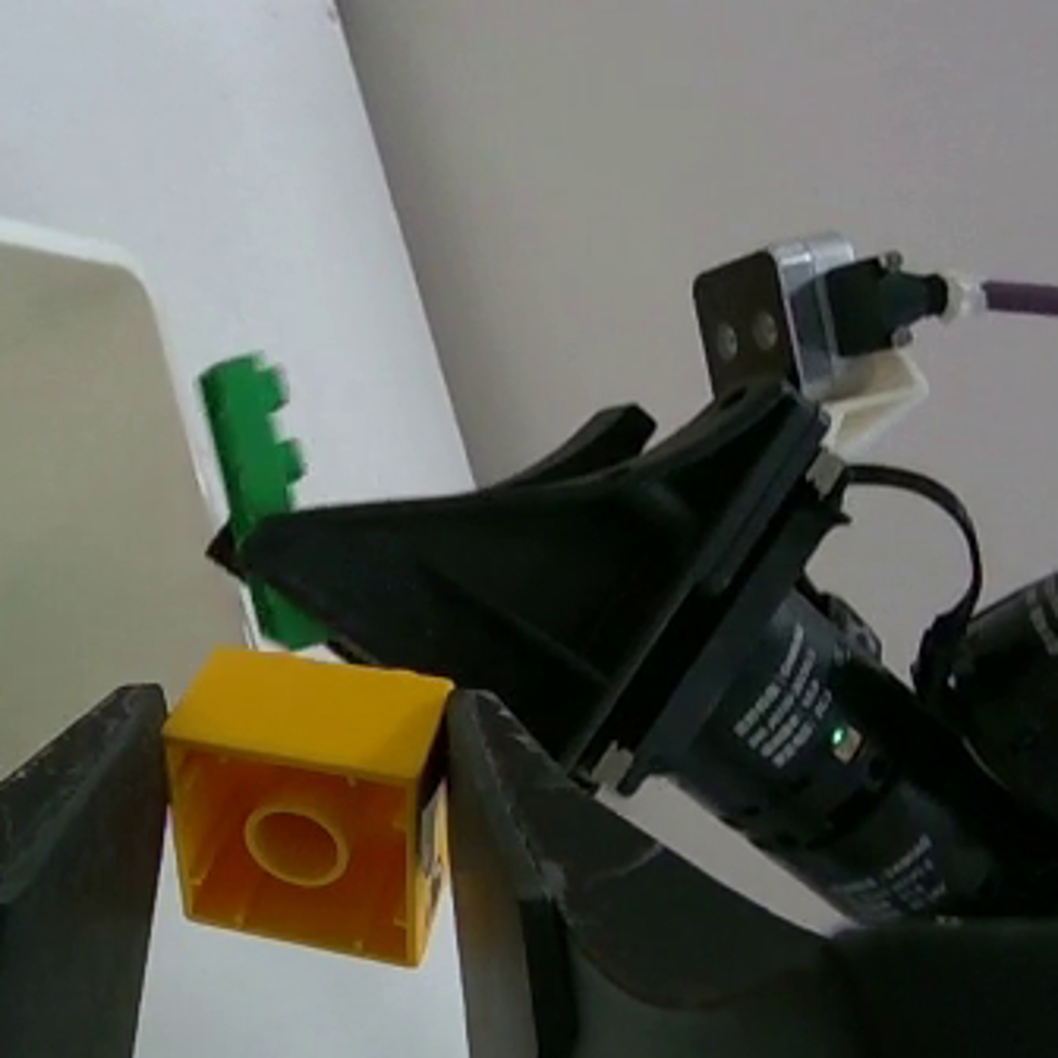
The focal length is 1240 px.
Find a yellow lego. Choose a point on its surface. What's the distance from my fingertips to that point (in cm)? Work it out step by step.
Where the fingertips would meet: at (323, 716), depth ≈ 14.9 cm
Yellow lego: at (307, 813), depth ≈ 14.2 cm
Forward = object depth - fingertip depth = 14.2 - 14.9 = -0.7 cm
Right of the fingertips ≈ -0.2 cm
Down from the fingertips ≈ 1.0 cm
Straight-line distance = √(forward² + right² + down²) = √((-0.7)² + (-0.2)² + 1.0²) = 1.2 cm
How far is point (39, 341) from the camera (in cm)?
34.2
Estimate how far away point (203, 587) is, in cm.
33.2
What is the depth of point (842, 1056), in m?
0.04
